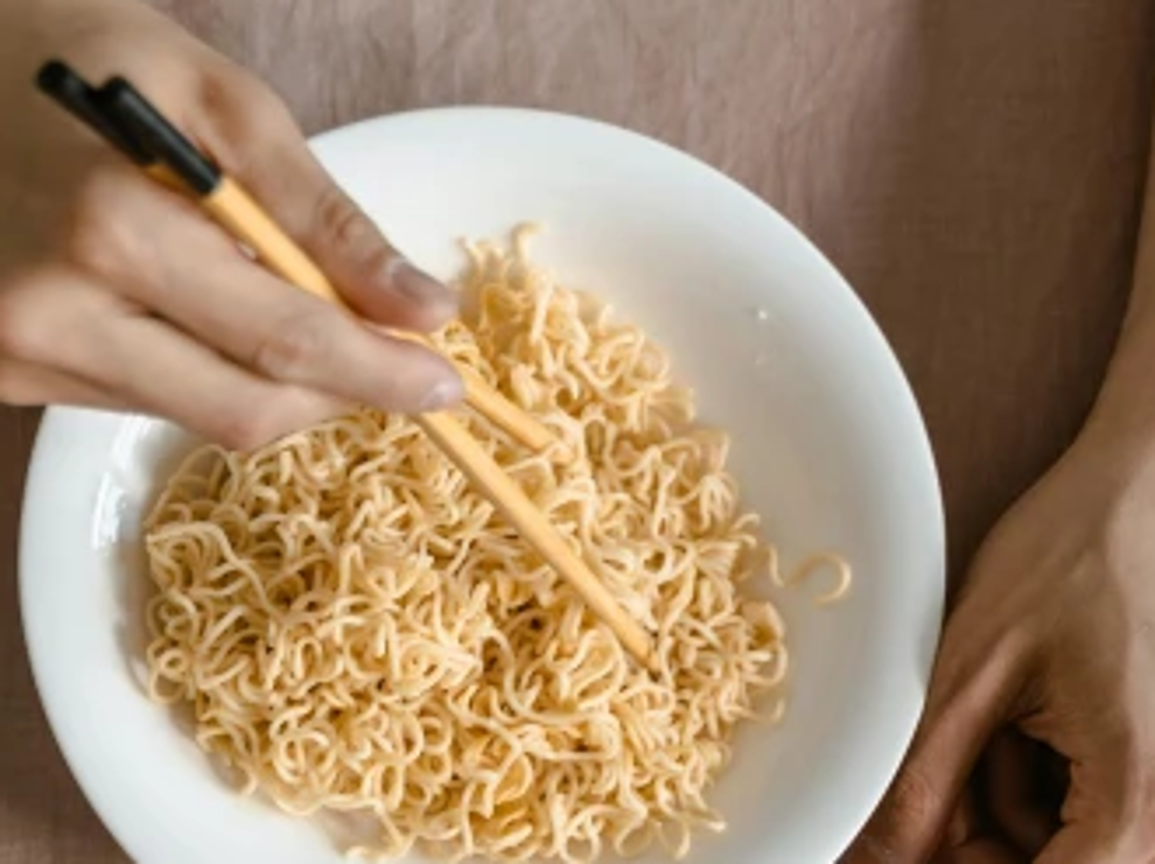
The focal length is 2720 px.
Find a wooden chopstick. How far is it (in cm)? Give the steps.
Pixel: (446, 428)
Edges: (222, 180), (652, 666)
Apparent size = sqrt((652 - 222)^2 + (666 - 180)^2) = 649 px
Real size: about 15.2 cm
Distance from the camera = focal length * real size / apparent size = 2720 * 15.2 / 649 = 63.7 cm
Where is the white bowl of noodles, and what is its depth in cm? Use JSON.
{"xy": [481, 641], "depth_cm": 71.2}
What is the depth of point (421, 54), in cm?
75.6
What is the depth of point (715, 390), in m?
0.723
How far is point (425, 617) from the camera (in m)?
0.702
